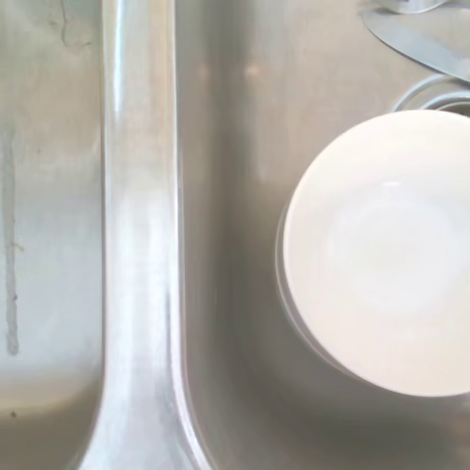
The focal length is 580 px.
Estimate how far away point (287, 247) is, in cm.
31.4
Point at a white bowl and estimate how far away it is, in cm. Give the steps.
Location: (419, 250)
Endpoints: (420, 110), (420, 396)
Apparent size = 396 - 110 = 286 px
Real size ~ 15.3 cm
Distance = focal length * real size / apparent size = 580 * 15.3 / 286 = 31.0 cm
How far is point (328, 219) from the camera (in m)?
0.330
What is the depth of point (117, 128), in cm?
22.5
